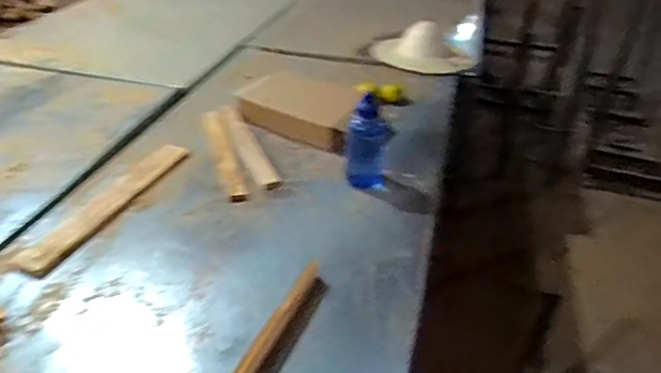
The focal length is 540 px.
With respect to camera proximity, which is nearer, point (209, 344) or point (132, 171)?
point (209, 344)

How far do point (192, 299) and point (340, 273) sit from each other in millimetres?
313

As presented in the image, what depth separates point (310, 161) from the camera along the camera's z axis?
150.2 cm

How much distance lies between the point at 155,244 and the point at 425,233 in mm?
630

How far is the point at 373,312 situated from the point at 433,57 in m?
1.440

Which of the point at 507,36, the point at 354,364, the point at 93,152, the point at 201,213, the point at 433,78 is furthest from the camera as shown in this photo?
the point at 507,36

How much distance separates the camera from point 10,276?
109.5 cm

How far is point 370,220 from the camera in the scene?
4.405 ft

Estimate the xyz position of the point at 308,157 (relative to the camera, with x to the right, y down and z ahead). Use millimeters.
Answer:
(-60, -82, 1509)

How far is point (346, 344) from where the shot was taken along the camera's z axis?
102.5cm

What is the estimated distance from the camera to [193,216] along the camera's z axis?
4.378 feet

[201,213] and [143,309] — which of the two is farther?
[201,213]

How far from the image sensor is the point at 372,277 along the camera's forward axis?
1.150m

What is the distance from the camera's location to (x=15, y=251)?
3.839 ft

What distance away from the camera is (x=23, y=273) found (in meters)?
1.104

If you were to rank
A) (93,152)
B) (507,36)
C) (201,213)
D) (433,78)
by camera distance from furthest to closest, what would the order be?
1. (507,36)
2. (433,78)
3. (93,152)
4. (201,213)

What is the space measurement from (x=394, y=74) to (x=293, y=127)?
672 millimetres

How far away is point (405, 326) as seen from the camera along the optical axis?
3.481 feet

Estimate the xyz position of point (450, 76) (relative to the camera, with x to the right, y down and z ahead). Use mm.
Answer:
(460, -423, 2076)

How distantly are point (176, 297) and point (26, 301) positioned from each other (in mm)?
280

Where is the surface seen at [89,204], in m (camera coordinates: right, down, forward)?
(-0.590, 0.044, 1.323)

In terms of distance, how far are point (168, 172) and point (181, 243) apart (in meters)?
0.281

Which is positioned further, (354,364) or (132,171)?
(132,171)
